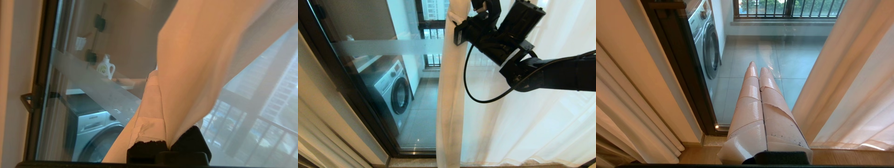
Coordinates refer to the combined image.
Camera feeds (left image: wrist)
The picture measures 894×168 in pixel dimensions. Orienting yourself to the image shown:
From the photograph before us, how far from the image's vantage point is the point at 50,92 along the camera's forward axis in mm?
656

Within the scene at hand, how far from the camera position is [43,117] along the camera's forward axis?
26.74 inches

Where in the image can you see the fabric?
(186, 58)
